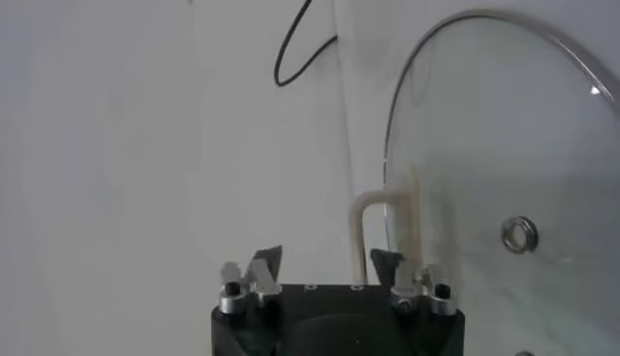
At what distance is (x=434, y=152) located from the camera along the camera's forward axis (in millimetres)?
226

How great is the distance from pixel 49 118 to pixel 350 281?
616mm

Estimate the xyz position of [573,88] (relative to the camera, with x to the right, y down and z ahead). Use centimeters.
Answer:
(9.9, -3.4, 11.9)

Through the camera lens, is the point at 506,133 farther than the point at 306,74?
No

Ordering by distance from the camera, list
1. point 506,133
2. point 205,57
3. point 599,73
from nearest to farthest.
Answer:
point 599,73 < point 506,133 < point 205,57

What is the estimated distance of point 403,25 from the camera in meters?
0.271

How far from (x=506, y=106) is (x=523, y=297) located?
93 millimetres

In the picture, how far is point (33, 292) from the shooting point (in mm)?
573

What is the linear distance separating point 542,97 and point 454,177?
77 mm

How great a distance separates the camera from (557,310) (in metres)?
0.137

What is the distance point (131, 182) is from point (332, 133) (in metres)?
0.373

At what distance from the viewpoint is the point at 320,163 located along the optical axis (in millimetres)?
582

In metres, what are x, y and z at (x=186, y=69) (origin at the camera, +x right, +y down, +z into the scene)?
(-0.222, -0.195, 0.562)

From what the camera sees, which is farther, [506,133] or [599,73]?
[506,133]

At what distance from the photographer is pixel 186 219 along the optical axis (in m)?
0.575

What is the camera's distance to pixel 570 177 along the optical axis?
4.87 inches

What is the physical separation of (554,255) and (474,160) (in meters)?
0.064

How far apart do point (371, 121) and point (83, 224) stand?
0.537 meters

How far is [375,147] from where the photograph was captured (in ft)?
1.328

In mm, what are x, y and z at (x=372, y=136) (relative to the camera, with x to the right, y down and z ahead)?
(78, -54, 410)

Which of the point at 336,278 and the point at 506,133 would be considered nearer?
the point at 506,133

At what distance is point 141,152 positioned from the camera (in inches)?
22.33

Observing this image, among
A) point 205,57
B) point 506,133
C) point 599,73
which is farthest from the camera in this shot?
point 205,57
